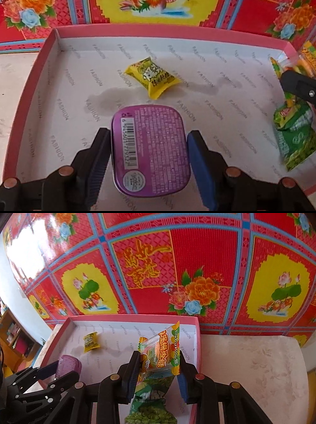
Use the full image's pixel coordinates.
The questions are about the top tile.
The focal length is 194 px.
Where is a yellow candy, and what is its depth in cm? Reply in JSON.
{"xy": [151, 78], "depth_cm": 16.4}
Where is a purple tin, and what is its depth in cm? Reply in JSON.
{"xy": [151, 152], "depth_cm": 11.2}
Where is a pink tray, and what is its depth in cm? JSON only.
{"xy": [24, 108], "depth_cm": 12.8}
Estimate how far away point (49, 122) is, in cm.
15.2
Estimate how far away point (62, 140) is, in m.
0.14
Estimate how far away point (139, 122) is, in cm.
12.2
